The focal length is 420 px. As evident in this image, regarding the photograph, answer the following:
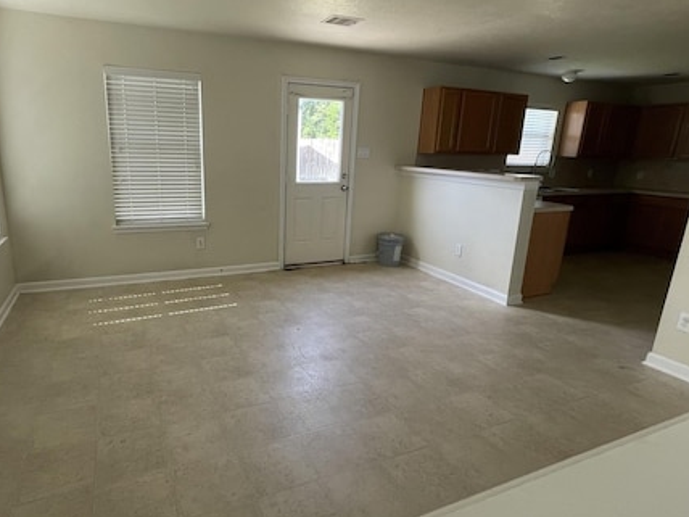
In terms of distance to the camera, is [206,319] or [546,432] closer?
[546,432]

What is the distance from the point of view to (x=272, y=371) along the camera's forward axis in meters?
2.75

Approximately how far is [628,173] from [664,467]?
806 centimetres

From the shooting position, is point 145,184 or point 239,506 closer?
point 239,506

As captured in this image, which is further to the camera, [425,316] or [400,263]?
[400,263]

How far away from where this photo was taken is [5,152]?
333 centimetres

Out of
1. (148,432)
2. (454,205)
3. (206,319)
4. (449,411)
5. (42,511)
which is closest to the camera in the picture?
(42,511)

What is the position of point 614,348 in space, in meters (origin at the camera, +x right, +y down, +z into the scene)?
(2.00, 0.67, 3.51)

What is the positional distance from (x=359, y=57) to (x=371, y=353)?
3.40m

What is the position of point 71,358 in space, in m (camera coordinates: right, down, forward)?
(-1.85, 0.67, 2.66)

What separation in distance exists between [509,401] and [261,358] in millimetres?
1558

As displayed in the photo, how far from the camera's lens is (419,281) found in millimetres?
4878

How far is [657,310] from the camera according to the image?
443 cm

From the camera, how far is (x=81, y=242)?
3.80 meters

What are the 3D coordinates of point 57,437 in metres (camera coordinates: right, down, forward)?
(-1.43, 0.89, 1.96)

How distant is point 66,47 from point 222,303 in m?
2.61

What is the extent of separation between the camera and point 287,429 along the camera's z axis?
2.21 metres

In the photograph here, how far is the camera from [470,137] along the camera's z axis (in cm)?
543

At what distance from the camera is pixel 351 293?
14.1ft

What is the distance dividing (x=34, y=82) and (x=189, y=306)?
2338 millimetres

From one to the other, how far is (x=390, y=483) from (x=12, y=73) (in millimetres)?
4124

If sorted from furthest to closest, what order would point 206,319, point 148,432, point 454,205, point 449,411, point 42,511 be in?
point 454,205 > point 206,319 > point 449,411 > point 148,432 > point 42,511

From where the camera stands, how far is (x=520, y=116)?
5.71 metres
